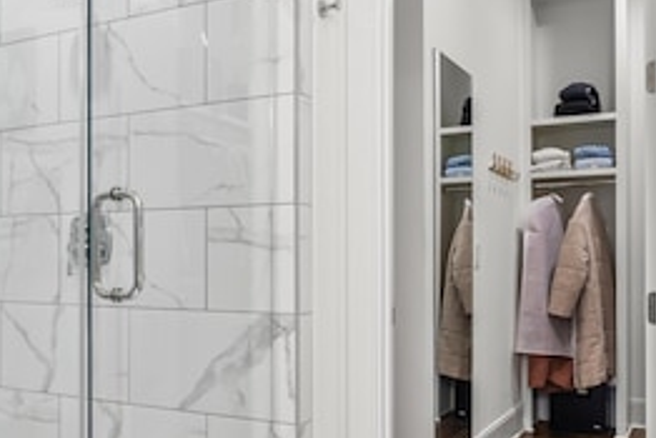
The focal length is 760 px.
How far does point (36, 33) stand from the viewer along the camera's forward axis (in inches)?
90.1

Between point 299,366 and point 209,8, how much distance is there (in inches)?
37.9

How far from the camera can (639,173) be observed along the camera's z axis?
4.44m

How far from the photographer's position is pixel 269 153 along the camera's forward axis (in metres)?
2.01

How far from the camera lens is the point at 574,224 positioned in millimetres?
4225

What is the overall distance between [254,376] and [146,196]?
54 centimetres

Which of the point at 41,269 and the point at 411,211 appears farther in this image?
the point at 411,211

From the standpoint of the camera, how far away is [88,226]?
1805 millimetres

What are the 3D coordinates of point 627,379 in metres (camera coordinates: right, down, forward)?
(1.68, 0.91, 4.35)

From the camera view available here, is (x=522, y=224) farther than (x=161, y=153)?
Yes

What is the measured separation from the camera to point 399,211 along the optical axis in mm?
3164

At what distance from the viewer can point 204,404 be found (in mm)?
1928

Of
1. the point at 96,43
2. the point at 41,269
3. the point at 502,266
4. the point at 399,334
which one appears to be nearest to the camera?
the point at 96,43

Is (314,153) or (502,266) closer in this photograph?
(314,153)

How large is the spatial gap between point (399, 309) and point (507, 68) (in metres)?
1.83

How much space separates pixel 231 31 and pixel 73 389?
1.06m

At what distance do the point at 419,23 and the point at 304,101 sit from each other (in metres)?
1.22

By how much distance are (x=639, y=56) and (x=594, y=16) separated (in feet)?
1.50

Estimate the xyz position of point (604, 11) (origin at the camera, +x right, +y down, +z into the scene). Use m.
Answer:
(1.67, -1.25, 4.79)

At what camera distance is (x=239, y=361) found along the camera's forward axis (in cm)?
196

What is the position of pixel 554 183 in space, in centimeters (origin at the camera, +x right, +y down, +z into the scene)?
(133, -20, 459)

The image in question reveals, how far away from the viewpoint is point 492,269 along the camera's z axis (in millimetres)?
3807

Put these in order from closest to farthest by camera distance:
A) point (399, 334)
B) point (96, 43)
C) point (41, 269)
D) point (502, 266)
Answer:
point (96, 43) → point (41, 269) → point (399, 334) → point (502, 266)
